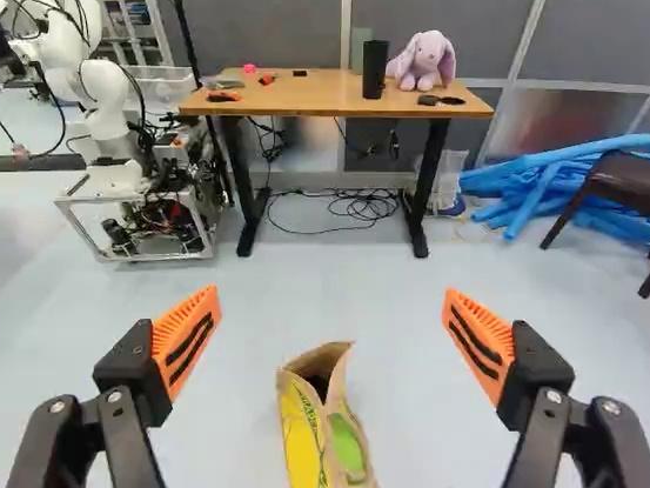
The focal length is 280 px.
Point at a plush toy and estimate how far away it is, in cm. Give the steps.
Pixel: (423, 60)
Opposite edges: (405, 46), (447, 86)
Size in pixels = sqrt((447 - 405)^2 + (86 - 46)^2) = 58 px
Real size: about 22.6 cm
Depth = focal length * real size / size in pixels = 280 * 22.6 / 58 = 109.1 cm
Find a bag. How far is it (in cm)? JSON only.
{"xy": [326, 455], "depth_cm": 57.4}
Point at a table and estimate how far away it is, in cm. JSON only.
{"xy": [308, 95], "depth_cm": 102.6}
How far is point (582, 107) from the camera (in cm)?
146.8
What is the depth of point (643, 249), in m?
1.432
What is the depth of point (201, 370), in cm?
96.9
